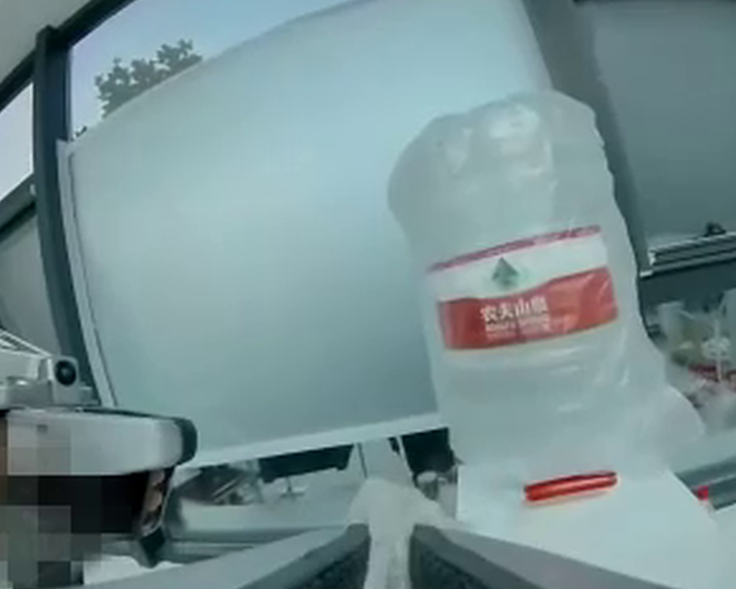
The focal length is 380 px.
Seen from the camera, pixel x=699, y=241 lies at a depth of 750 mm.
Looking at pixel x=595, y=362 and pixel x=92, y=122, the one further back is pixel x=92, y=122.
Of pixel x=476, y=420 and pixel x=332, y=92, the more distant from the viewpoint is pixel x=332, y=92.
